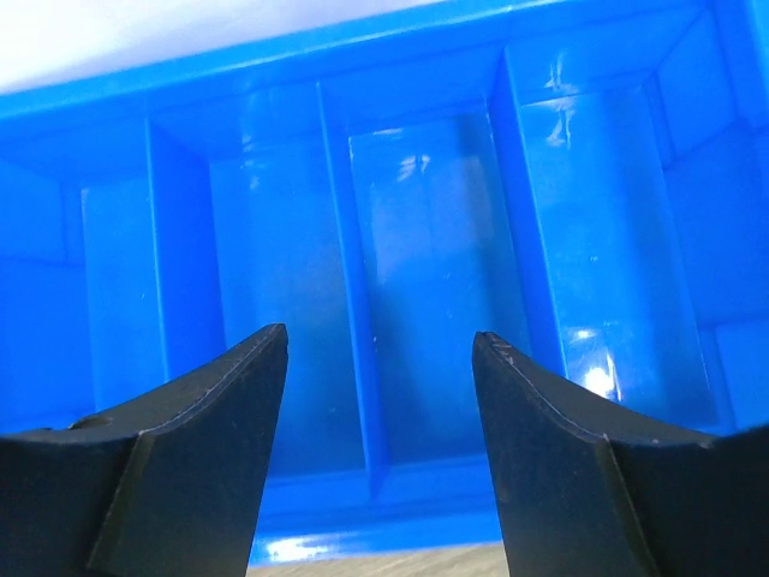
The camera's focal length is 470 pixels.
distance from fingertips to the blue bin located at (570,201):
15.0 cm
